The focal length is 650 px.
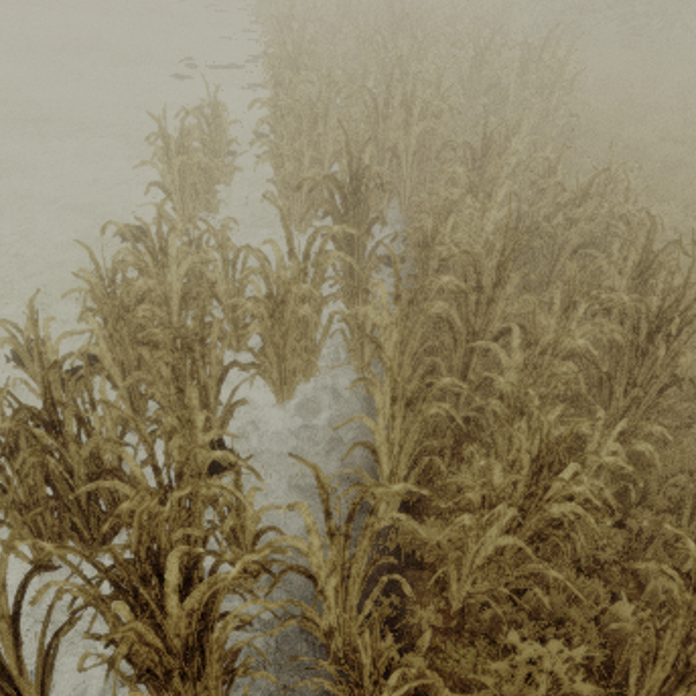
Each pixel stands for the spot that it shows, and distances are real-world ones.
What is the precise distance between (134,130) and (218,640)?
11869 millimetres

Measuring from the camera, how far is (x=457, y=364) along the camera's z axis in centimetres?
575

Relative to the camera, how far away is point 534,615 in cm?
430

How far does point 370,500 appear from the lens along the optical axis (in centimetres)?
481

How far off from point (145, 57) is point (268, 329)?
14.2 metres

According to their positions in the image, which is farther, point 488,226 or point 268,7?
point 268,7

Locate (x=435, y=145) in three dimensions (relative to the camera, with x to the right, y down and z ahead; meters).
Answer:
(1.24, -2.91, 9.55)

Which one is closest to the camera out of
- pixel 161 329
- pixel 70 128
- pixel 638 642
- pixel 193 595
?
pixel 193 595

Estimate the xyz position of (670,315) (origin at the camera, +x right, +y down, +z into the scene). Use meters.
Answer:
(2.31, -0.22, 4.78)

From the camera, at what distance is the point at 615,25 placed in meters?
21.1

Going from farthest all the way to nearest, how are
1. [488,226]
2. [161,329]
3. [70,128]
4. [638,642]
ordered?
[70,128]
[488,226]
[161,329]
[638,642]

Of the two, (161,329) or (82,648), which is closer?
(82,648)

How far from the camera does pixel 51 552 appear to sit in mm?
2771

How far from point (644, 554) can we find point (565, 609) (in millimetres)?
1292

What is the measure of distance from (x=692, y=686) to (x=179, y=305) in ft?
15.9

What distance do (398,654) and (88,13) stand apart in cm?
2157

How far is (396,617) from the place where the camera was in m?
4.34

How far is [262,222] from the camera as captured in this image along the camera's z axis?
9.56m

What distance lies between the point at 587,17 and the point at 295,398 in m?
17.7

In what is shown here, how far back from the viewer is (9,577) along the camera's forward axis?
4579 millimetres

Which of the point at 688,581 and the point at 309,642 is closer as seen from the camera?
the point at 309,642

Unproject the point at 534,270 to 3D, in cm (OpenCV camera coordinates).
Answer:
(211, -86, 753)

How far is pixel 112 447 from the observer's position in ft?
13.4
